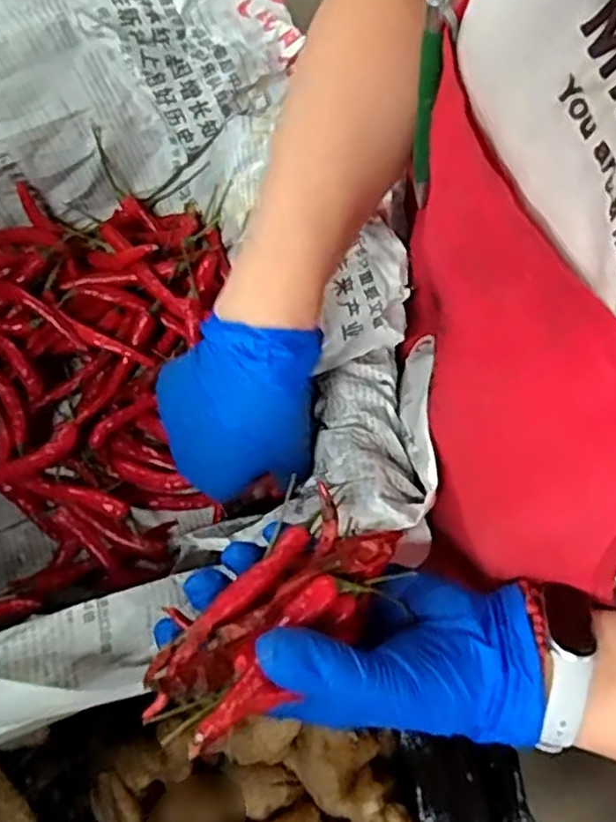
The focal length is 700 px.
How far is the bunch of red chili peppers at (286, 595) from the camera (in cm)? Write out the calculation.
Endpoints: (146, 723), (376, 533)
Physical size ≈ 12.6 cm
Apparent size = √((376 - 146)² + (723 - 533)²) = 298 px
Distance from the camera = focal length · physical size / apparent size = 700 · 12.6 / 298 = 29.6 cm
